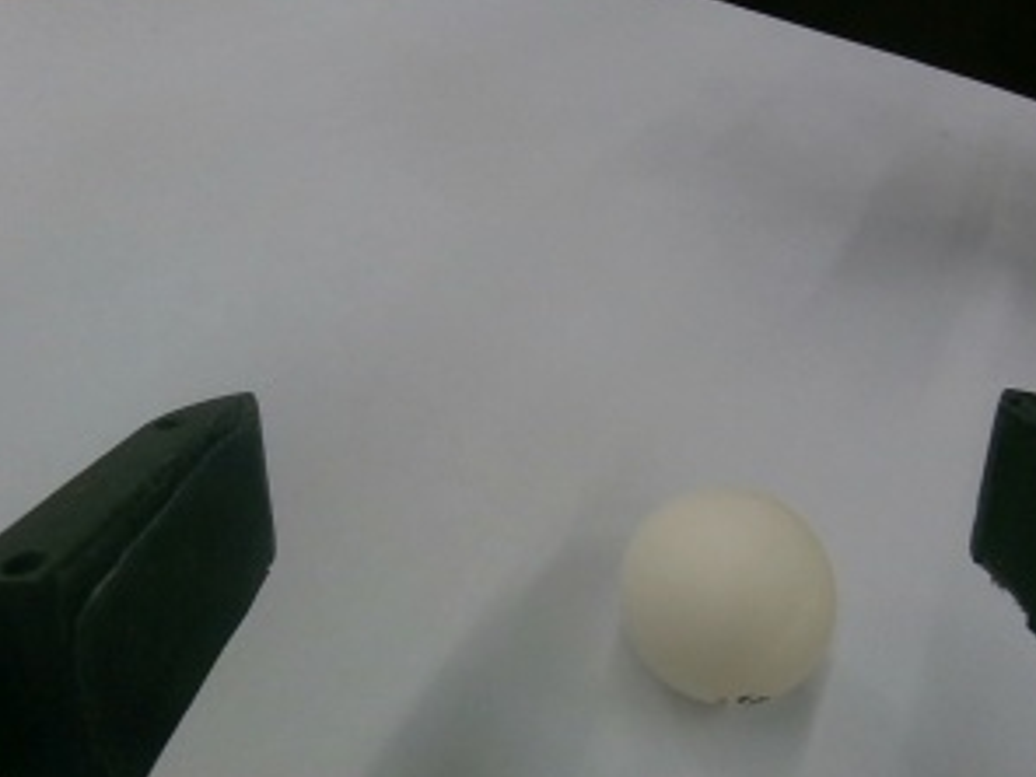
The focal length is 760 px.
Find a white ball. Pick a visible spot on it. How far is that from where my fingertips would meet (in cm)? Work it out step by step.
Where the fingertips would meet: at (611, 418), depth: about 11.2 cm
White ball: at (729, 586), depth: about 13.1 cm
Forward = object depth - fingertip depth = 13.1 - 11.2 = 1.9 cm
Right of the fingertips: about 2.2 cm
Down from the fingertips: about 3.0 cm
Total distance = sqrt(forward^2 + right^2 + down^2) = sqrt(1.9^2 + 2.2^2 + 3.0^2) = 4.2 cm
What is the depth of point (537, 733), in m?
0.140
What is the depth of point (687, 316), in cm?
23.4
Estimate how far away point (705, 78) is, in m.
0.368
